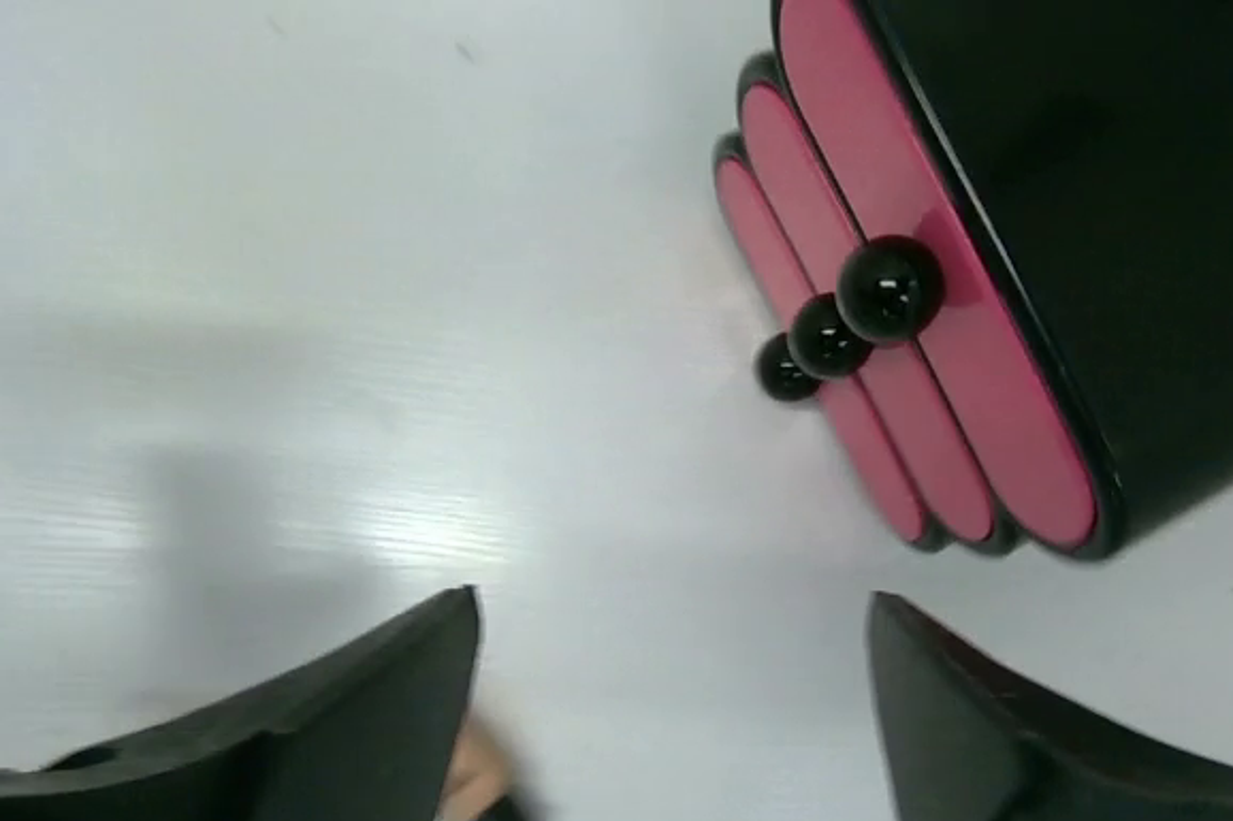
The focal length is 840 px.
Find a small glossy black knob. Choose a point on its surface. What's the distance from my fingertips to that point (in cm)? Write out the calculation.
Where the fingertips would meet: at (668, 613), depth ≈ 14.9 cm
Small glossy black knob: at (888, 288), depth ≈ 23.5 cm
Forward = object depth - fingertip depth = 23.5 - 14.9 = 8.6 cm
Right of the fingertips ≈ 5.8 cm
Down from the fingertips ≈ -8.0 cm
Straight-line distance = sqrt(forward^2 + right^2 + down^2) = sqrt(8.6^2 + 5.8^2 + (-8.0)^2) = 13.1 cm
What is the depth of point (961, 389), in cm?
26.1
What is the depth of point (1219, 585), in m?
0.417
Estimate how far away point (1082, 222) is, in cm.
21.9
